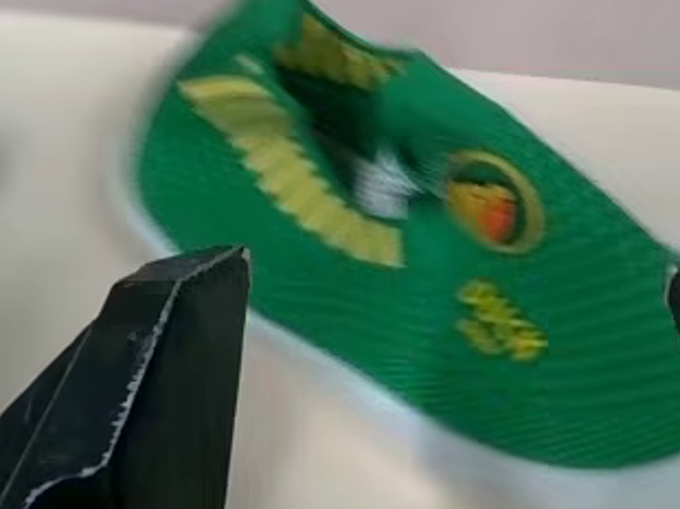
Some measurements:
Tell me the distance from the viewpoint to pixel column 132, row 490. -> 6.5 cm
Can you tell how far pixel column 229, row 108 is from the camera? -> 18.4 cm
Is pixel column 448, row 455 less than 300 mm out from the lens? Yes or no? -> yes
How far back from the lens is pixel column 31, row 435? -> 6.6 cm
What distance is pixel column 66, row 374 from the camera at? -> 7.1 cm
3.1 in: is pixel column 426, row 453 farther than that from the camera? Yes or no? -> yes
